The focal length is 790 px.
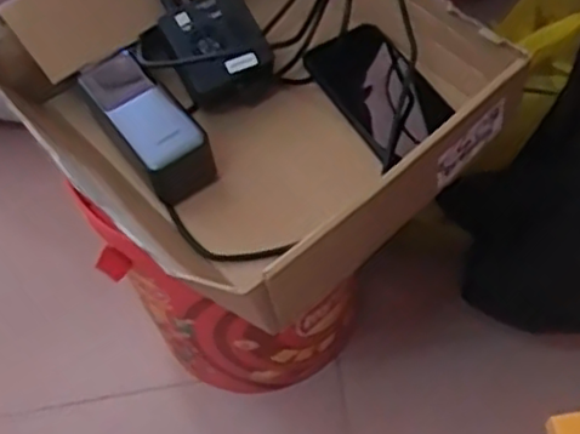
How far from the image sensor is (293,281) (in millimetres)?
528

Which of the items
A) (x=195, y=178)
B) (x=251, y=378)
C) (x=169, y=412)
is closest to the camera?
(x=195, y=178)

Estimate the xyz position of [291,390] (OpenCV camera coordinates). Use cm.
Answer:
(0.3, 20.8, 95.6)

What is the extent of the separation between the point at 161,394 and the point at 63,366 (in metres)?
0.117

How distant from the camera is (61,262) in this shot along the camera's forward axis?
0.844 metres

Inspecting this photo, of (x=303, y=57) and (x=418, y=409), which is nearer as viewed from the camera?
(x=303, y=57)

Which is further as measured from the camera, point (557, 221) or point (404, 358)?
point (404, 358)

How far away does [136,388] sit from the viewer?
0.926 metres

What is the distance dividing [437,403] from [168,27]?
55.4cm

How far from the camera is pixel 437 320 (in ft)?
2.976

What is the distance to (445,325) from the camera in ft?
2.983

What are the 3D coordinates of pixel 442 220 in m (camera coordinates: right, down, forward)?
(0.171, 0.003, 0.878)

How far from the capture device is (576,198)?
0.683m

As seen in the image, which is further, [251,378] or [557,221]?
[251,378]

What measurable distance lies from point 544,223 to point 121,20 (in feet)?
1.487

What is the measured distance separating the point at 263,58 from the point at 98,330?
0.393m

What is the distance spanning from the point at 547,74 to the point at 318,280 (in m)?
0.412

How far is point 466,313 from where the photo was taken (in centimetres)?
90.3

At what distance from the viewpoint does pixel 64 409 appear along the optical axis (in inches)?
36.20

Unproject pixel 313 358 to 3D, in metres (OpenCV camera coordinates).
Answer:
(0.026, 0.155, 0.871)

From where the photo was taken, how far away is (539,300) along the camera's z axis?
28.70 inches

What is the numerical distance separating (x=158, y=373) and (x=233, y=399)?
0.317ft

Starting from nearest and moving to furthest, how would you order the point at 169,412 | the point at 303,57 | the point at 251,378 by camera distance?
the point at 303,57
the point at 251,378
the point at 169,412
